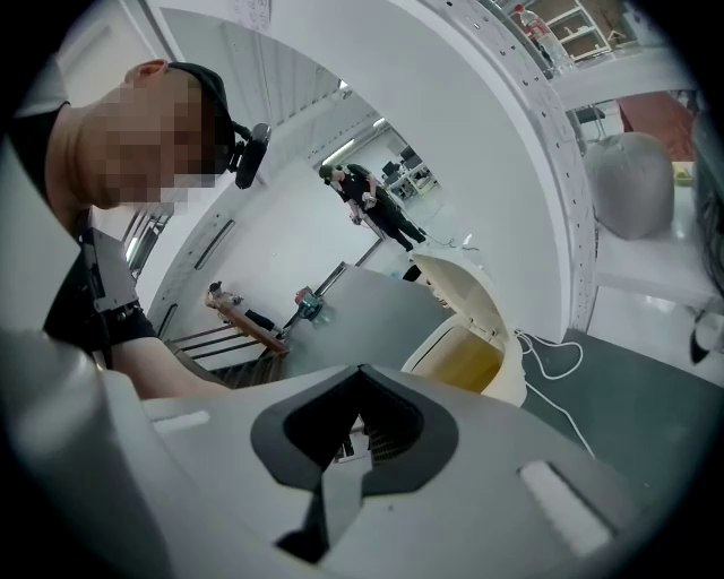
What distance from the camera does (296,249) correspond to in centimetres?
350.0

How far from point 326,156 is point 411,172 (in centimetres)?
229.5

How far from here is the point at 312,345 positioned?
6.995 feet

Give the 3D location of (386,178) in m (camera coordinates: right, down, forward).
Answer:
(0.722, -3.238, 4.668)

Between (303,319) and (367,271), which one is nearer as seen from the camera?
(367,271)

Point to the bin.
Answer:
[467,364]

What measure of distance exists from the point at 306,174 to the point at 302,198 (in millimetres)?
578

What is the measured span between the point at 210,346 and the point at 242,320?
1.217 meters

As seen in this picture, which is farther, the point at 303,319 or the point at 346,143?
the point at 346,143

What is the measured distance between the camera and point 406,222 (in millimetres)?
2018

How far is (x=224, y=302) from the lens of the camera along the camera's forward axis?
8.329 ft

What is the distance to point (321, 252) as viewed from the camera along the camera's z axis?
3689 millimetres

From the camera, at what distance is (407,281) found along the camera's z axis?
4.989ft

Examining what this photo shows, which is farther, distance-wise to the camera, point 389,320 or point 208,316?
point 208,316

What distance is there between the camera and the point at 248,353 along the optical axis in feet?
10.064

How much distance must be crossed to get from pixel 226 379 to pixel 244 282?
1.963 metres

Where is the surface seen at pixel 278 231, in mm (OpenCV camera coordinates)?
(-1755, -1132, 3309)

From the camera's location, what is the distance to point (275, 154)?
8.368 feet
